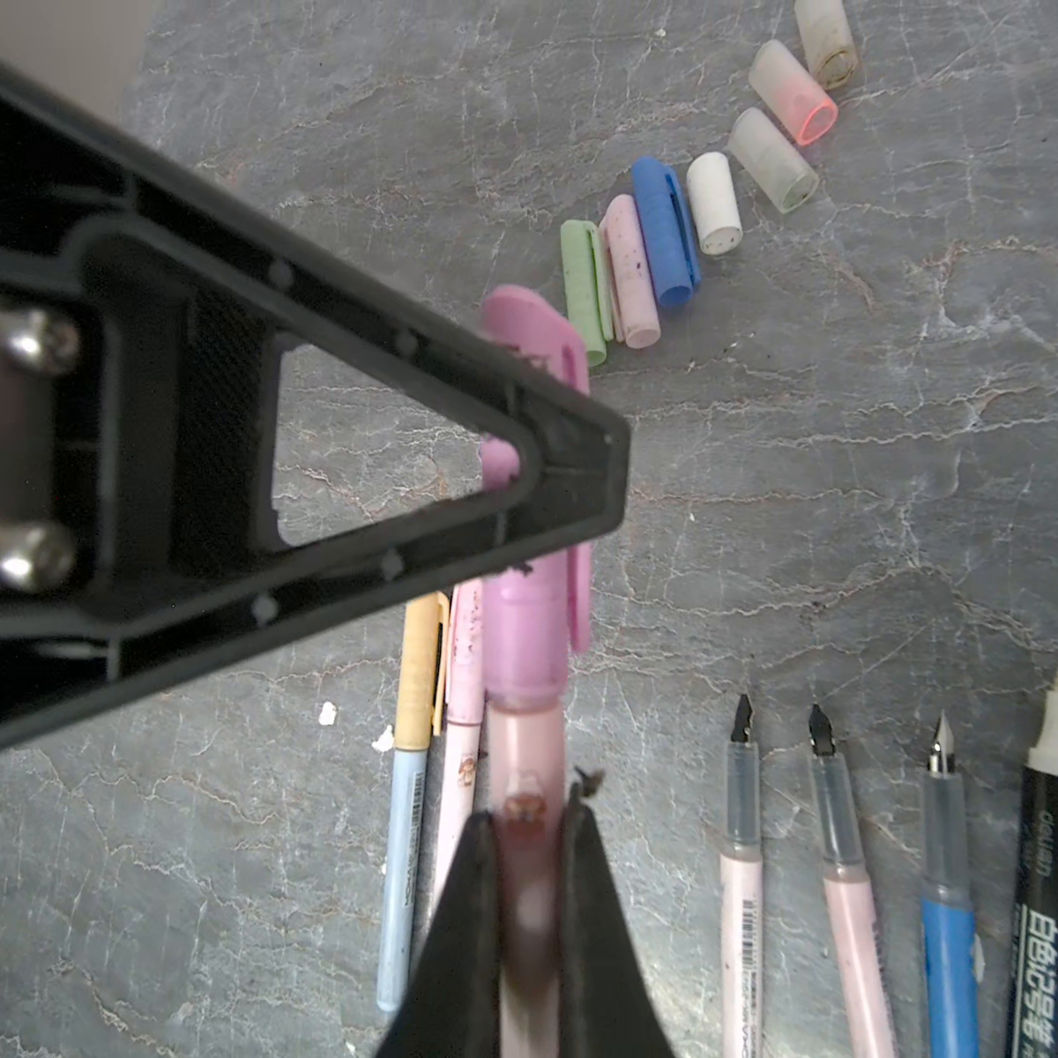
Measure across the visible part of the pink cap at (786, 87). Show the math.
True span ≈ 4.0 cm
Edge pixels: (758, 52), (823, 133)
Apparent span = sqrt((823 - 758)^2 + (133 - 52)^2) = 104 px
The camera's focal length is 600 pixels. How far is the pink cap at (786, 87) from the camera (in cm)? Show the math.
Depth = focal length * true span / apparent span = 600 * 4.0 / 104 = 23.1 cm
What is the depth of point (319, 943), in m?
0.23
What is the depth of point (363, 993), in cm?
21.7
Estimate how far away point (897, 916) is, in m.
0.17
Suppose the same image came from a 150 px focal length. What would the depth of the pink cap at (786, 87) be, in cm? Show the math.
Depth = focal length * true span / apparent span = 150 * 4.0 / 104 = 5.8 cm
